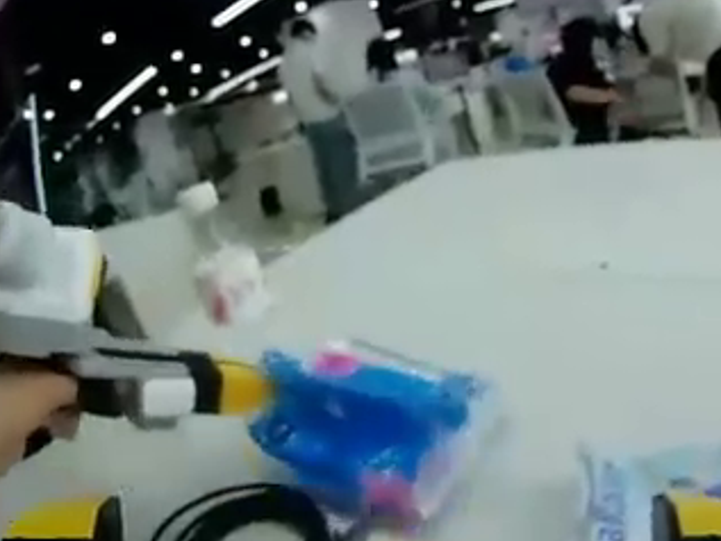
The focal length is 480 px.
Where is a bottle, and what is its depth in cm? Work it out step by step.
Position in the image: (226, 267)
Edge pixels: (207, 183), (238, 321)
Size in pixels = sqrt((238 - 207)^2 + (321 - 183)^2) = 141 px
Real size ≈ 11.6 cm
Depth = focal length * real size / size in pixels = 480 * 11.6 / 141 = 39.5 cm
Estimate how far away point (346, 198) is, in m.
3.527
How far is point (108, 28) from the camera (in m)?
3.717
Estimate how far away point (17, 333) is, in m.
0.185
